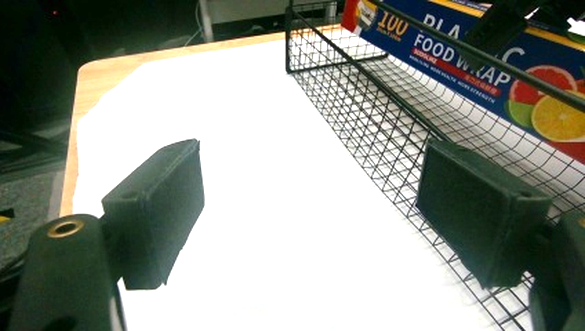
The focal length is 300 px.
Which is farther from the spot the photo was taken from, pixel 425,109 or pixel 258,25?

Pixel 258,25.

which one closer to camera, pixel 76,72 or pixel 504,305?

Pixel 504,305.

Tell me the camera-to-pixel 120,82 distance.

37.1 cm.

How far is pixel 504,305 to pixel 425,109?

20.4 cm.

